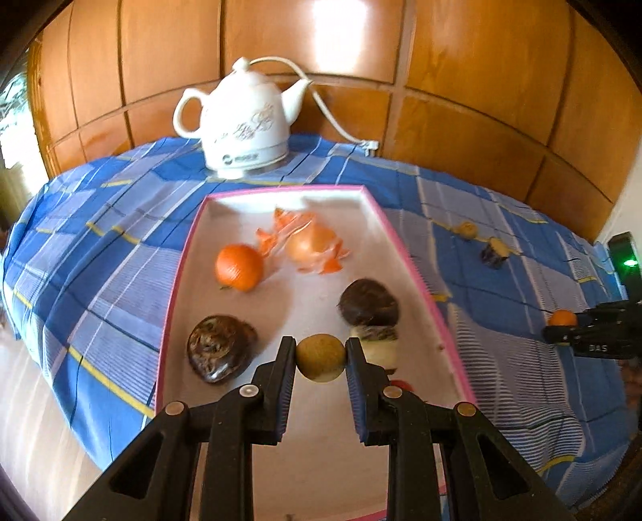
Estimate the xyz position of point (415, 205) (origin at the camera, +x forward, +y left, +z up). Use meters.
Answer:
(0.322, -0.138, 0.106)

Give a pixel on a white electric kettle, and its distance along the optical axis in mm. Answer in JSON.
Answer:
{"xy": [245, 120], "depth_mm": 286}

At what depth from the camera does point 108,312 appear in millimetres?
171

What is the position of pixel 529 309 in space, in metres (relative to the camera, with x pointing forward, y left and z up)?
(0.213, -0.252, -0.036)

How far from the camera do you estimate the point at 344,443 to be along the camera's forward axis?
0.12 meters

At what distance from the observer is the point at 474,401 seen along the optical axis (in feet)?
0.38

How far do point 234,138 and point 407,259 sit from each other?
290mm

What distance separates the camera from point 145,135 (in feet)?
1.66

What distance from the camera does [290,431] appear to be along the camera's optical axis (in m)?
0.13

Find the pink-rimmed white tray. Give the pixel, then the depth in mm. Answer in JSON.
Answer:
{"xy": [281, 192], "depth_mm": 268}

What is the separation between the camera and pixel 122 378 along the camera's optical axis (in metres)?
0.14

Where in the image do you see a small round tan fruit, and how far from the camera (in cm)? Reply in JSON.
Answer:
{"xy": [321, 358], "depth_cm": 10.6}

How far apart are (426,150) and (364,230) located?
1.102 feet

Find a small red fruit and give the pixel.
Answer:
[401,386]

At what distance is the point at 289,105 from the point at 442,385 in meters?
0.41

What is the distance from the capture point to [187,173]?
1.200 feet

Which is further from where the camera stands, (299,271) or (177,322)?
(299,271)

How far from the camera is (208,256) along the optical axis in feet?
0.73

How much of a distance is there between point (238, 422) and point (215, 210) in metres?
0.25

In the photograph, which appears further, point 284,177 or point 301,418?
point 284,177

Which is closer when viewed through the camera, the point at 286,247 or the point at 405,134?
the point at 286,247
